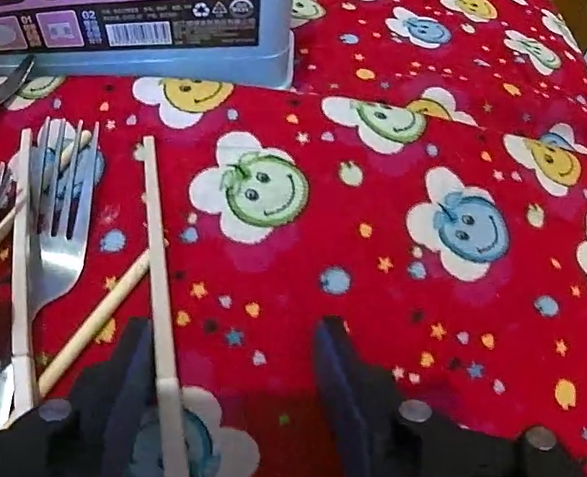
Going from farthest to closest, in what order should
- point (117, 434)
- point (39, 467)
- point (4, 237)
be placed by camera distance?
1. point (4, 237)
2. point (117, 434)
3. point (39, 467)

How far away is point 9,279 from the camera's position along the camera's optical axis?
12.5 centimetres

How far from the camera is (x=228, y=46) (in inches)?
6.47

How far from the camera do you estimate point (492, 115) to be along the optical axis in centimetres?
19.0

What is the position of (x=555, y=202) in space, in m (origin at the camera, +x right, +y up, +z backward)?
(0.105, 0.013, -0.154)

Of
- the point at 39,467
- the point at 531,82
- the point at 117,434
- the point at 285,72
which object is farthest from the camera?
the point at 531,82

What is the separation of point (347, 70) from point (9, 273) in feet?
0.563

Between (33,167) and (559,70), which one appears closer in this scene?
(33,167)

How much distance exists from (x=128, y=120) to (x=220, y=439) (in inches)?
4.69

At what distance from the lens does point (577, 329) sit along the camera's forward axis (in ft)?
0.424

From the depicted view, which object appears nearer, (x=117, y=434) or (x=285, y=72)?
(x=117, y=434)

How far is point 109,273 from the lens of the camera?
133mm

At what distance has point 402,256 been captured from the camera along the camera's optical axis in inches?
5.49

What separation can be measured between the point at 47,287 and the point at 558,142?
0.232 meters

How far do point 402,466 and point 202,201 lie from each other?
0.342 feet

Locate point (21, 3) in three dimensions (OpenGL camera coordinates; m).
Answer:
(-0.105, 0.093, -0.133)

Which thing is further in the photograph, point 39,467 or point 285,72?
point 285,72

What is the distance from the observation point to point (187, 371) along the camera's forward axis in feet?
0.388

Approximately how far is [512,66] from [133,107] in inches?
7.88

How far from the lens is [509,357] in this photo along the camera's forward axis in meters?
0.124

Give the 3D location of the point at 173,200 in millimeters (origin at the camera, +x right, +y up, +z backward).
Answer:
(-40, 13, -145)

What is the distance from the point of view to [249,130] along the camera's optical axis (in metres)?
0.155

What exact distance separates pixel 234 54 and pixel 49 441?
0.154 m
